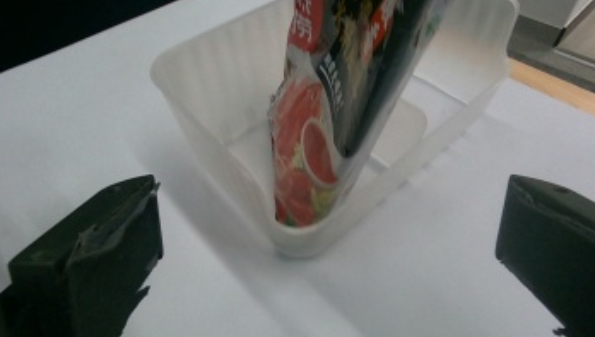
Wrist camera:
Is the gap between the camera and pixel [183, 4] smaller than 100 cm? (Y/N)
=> Y
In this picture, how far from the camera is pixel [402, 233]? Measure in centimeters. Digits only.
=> 25.0
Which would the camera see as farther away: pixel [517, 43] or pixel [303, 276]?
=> pixel [517, 43]
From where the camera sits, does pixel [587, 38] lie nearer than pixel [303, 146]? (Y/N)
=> N
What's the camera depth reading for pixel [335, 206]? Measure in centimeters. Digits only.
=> 19.8
